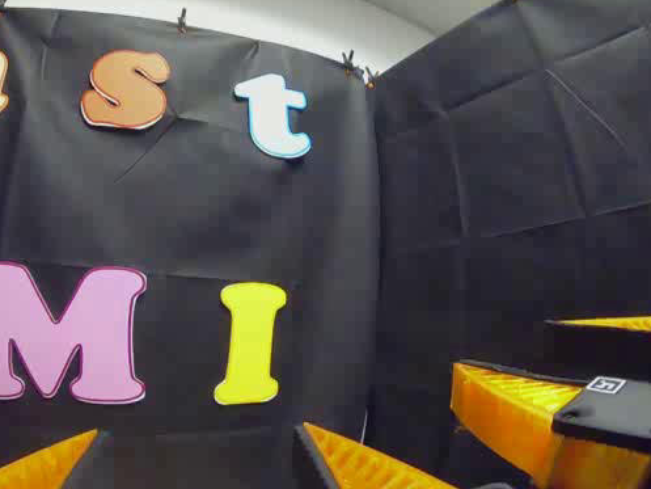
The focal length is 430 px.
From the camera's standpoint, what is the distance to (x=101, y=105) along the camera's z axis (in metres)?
0.818

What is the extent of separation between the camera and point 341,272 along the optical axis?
108.6 cm

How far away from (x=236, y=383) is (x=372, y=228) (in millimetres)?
597

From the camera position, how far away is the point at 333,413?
995 mm

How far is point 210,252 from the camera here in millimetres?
898

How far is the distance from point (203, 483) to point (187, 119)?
3.205 feet

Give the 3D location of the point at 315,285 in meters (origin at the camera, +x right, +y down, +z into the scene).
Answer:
(-0.024, 0.114, 1.043)

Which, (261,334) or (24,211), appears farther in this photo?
(261,334)

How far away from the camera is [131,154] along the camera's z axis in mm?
838

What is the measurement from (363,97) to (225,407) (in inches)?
43.91

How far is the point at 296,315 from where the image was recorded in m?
0.995

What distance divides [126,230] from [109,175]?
0.479ft

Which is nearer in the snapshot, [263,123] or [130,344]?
[130,344]

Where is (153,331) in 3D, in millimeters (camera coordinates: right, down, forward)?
(-345, 204, 788)

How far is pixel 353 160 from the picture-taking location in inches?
47.41

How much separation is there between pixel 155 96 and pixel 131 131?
13.4 cm

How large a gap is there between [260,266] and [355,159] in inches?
19.15

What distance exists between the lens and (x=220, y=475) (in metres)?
0.798

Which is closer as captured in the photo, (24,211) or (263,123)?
(24,211)

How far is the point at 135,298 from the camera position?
77.8cm

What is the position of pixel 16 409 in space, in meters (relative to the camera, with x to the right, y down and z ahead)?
(-0.567, 0.372, 0.582)
